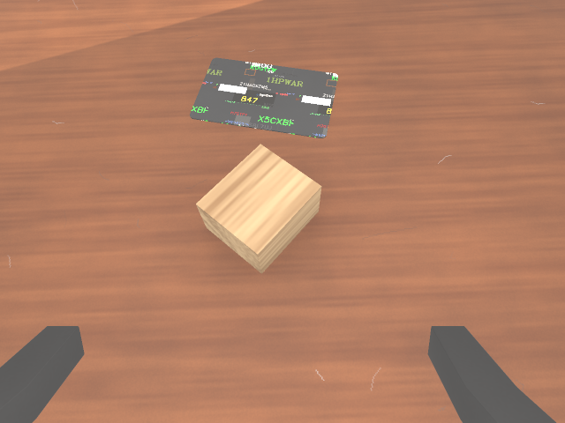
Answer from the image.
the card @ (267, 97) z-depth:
252 mm
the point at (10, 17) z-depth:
296 mm
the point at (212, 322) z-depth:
187 mm
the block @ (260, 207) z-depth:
186 mm
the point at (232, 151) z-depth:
234 mm
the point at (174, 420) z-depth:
169 mm
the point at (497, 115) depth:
242 mm
